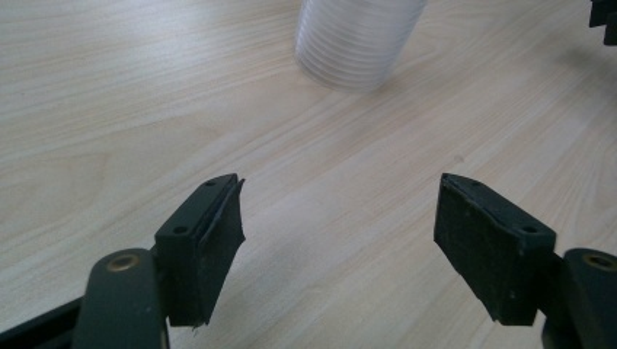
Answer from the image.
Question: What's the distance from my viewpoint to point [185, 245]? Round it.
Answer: 3 inches.

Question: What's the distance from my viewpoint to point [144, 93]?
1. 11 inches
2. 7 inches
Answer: 2

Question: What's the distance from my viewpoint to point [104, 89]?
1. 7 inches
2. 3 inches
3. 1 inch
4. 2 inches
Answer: 1

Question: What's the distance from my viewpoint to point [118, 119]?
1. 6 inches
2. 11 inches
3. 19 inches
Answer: 1

